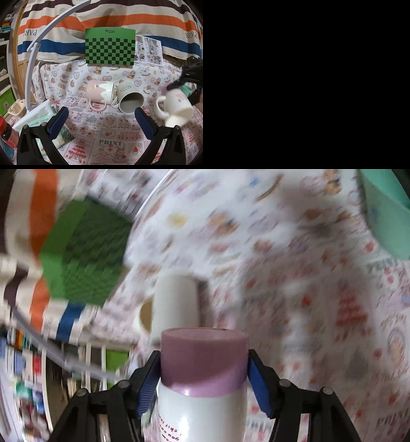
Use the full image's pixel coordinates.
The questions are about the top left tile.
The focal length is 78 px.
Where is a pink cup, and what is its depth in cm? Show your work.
Position in the image: (99, 92)
Edges: (85, 93), (112, 98)
Size in pixels = √((112 - 85)² + (98 - 93)²) = 27 px
True size ≈ 9.1 cm
Depth = focal length · true size / size in pixels = 78 · 9.1 / 27 = 26.3 cm
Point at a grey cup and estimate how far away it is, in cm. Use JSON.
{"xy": [129, 98], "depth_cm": 28.1}
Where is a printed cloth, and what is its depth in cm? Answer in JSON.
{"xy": [108, 128], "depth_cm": 18.3}
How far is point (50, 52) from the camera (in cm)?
27.6
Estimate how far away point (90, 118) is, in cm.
21.7
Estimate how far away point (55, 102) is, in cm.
28.0
